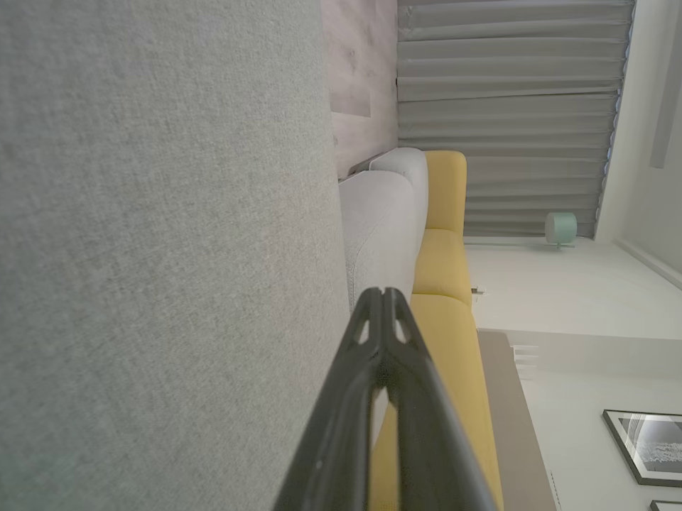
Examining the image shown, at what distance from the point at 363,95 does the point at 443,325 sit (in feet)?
4.429

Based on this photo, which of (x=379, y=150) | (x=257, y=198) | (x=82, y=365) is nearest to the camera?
(x=82, y=365)

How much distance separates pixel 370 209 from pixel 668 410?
188.7cm

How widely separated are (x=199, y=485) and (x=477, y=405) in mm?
1061

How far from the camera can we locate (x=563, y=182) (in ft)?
10.122

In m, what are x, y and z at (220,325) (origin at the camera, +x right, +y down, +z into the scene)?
(-0.058, 0.034, 0.174)

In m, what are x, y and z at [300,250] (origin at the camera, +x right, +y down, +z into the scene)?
(-0.029, -0.003, 0.263)

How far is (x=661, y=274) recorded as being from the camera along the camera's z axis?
7.604 ft

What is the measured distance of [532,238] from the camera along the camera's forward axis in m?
3.290

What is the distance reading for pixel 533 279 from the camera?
8.027ft

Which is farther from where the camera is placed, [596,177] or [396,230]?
[596,177]

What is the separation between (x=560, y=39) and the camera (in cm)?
274.1

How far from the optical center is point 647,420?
1.429m

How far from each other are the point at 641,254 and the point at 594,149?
102.1 centimetres

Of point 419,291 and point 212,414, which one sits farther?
point 419,291

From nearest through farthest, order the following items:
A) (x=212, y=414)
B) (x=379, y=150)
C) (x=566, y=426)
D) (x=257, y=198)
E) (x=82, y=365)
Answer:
(x=82, y=365), (x=212, y=414), (x=257, y=198), (x=566, y=426), (x=379, y=150)

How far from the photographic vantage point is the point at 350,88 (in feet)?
5.638

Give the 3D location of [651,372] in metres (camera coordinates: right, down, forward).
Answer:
(1.735, 0.657, 1.703)

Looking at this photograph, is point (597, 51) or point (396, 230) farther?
point (597, 51)

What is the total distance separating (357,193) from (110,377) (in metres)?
0.982

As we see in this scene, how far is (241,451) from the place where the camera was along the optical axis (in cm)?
19.0

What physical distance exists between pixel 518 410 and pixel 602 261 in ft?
6.888

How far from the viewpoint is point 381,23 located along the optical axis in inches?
94.14
